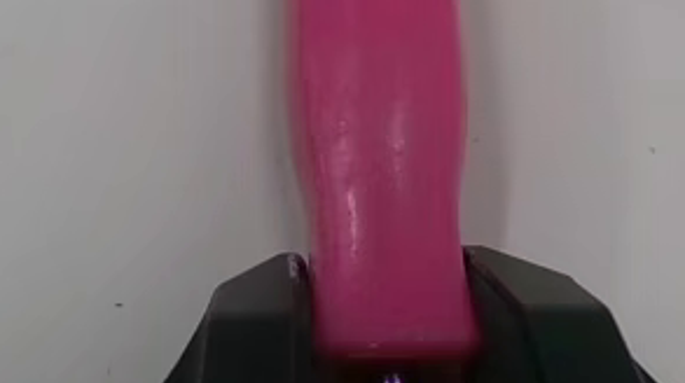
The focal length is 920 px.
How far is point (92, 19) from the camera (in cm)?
11.6
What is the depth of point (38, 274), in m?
0.101
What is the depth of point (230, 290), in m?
0.085
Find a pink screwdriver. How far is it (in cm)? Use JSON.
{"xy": [370, 29], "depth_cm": 9.6}
